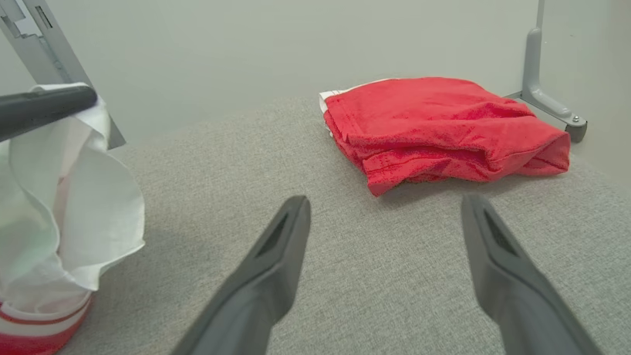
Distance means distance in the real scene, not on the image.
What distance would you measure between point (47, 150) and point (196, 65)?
1.703ft

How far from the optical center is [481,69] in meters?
0.897

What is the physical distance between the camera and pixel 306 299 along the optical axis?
22.7cm

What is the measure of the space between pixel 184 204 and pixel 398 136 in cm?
18.0

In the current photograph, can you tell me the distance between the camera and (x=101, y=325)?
245mm

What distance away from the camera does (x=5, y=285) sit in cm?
19.7

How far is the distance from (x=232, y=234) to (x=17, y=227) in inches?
4.73

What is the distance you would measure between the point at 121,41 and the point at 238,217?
18.94 inches

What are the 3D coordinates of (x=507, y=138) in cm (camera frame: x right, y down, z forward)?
(13.4, -2.7, 24.8)

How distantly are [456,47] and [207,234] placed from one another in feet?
2.505

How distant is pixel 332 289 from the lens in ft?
0.749

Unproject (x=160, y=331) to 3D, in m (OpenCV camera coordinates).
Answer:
(-0.089, 0.090, 0.232)

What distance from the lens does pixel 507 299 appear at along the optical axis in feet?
0.246

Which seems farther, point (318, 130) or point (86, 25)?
point (86, 25)

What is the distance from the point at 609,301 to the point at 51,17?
740 mm

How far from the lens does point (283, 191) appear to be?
310 mm

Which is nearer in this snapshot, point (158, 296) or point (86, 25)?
point (158, 296)

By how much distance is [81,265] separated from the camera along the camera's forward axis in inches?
8.64

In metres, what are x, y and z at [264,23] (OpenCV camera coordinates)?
(-0.089, -0.270, 0.677)

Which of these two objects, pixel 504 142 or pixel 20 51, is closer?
pixel 504 142

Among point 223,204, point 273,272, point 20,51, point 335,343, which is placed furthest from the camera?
point 20,51

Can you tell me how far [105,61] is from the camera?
0.638 metres

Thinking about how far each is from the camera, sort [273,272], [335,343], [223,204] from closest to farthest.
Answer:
[273,272] < [335,343] < [223,204]
